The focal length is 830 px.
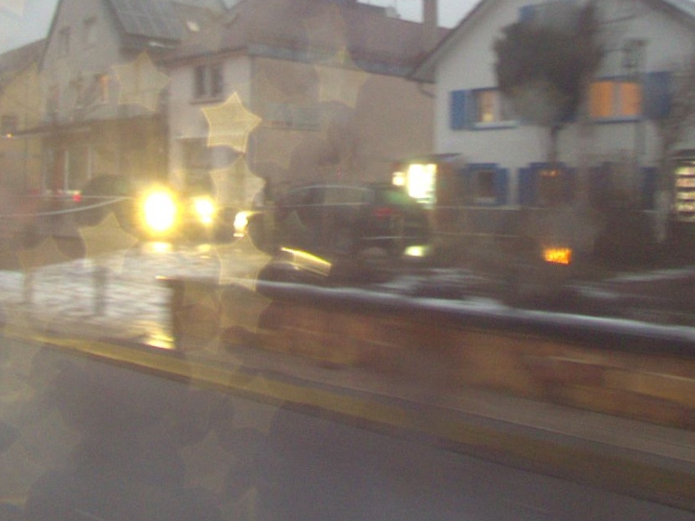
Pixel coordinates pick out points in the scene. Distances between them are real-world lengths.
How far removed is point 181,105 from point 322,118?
19.5 feet

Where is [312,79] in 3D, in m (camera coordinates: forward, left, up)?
(31.96, 1.39, 6.84)

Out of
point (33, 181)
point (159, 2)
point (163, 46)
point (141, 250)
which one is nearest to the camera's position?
point (141, 250)

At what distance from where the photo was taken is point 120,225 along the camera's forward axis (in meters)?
17.4

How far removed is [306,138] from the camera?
3192 cm

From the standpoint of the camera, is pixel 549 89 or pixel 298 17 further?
pixel 298 17

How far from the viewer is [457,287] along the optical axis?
6.40 meters

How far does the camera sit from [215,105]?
3176 centimetres

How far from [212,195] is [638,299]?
27.5 meters

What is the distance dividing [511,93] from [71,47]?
26.6m

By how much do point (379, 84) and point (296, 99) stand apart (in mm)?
4592

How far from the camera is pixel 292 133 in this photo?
103ft

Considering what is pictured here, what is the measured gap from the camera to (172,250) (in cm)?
1781

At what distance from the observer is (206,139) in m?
31.9

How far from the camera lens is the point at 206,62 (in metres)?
32.0

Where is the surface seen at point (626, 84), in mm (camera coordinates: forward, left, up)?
(18836, -6206, 3820)

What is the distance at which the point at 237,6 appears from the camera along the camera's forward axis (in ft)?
110

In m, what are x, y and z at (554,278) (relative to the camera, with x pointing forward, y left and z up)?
(6.49, -1.55, -0.12)

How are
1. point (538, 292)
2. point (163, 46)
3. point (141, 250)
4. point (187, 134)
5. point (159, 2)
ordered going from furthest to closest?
point (159, 2)
point (163, 46)
point (187, 134)
point (141, 250)
point (538, 292)

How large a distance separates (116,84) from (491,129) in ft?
61.3

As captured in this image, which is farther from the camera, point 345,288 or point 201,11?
point 201,11

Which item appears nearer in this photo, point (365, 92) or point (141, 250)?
point (141, 250)

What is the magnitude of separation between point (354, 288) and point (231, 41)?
86.0 feet
